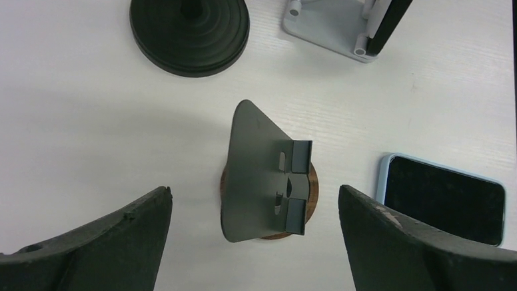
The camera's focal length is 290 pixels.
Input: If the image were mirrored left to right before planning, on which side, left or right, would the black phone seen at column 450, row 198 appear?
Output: left
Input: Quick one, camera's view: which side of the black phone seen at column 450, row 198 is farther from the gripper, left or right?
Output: right
